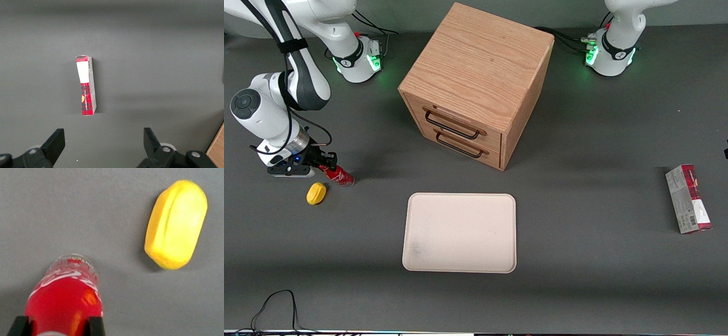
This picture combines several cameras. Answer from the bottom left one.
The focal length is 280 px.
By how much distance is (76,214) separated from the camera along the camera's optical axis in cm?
28.3

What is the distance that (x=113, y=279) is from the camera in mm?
297

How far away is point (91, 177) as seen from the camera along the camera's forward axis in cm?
28.1

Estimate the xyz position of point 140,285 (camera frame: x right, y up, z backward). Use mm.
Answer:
(29, -35, -302)

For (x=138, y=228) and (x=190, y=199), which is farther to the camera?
(x=138, y=228)

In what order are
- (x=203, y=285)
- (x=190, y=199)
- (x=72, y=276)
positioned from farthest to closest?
(x=203, y=285)
(x=190, y=199)
(x=72, y=276)

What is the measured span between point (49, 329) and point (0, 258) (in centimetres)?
16.9

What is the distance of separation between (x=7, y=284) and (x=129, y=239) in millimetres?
135

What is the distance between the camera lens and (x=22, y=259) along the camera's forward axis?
11.06 inches

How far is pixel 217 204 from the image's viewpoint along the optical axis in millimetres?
302

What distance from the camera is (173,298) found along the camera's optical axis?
0.31m

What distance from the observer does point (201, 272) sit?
309 millimetres

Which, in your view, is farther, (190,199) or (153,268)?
(153,268)

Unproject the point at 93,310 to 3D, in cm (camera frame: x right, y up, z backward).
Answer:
(-1.1, -3.5, -16.7)

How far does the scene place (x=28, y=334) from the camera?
0.466ft

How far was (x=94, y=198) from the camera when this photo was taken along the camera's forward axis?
0.931 ft

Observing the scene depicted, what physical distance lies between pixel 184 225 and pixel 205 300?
3.78 inches

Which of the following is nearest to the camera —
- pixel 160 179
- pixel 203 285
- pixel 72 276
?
pixel 72 276

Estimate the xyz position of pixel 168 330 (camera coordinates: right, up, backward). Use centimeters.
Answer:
(5.8, -8.3, -31.2)

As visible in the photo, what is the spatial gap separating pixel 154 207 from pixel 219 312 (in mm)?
133

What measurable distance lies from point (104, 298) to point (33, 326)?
16.2cm

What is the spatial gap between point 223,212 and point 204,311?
0.346 feet

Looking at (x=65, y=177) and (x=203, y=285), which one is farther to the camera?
(x=203, y=285)
